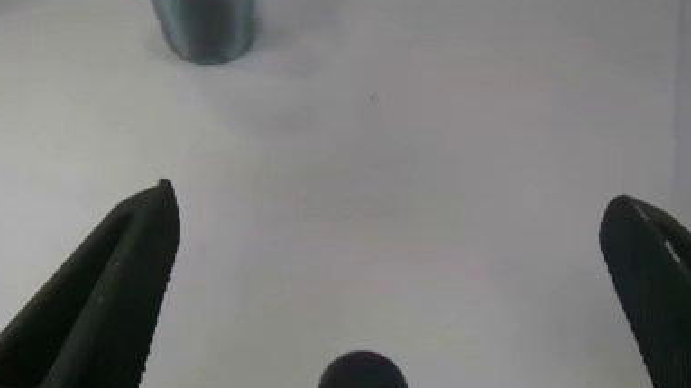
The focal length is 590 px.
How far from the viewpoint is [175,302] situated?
14.79 inches

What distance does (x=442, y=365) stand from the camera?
0.377 meters

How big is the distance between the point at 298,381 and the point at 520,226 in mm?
194

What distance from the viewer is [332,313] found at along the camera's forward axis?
384mm

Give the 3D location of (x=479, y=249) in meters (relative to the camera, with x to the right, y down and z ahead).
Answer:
(0.095, 0.040, 0.414)

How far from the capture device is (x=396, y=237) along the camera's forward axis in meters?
0.411

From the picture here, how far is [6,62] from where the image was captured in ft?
1.429

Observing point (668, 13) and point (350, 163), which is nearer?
point (350, 163)

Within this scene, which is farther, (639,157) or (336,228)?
(639,157)

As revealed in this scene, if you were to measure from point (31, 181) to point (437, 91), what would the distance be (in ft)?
0.993

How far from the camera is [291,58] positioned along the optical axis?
0.465 metres

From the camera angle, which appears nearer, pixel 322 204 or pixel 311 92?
pixel 322 204

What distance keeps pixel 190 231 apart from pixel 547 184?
26.4 cm

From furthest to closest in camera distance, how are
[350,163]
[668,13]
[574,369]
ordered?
[668,13] → [350,163] → [574,369]

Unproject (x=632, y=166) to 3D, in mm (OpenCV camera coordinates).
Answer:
(224, -21, 458)

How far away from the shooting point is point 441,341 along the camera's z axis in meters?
0.384

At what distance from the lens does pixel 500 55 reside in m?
0.489

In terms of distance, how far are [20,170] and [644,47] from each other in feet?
1.655

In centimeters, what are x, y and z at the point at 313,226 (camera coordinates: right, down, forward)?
(-2.2, 2.3, 40.8)

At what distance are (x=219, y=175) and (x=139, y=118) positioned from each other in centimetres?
7.4

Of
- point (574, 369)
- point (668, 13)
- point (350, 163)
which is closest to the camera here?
point (574, 369)

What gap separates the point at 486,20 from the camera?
50.2cm

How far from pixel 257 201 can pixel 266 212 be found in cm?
1.0
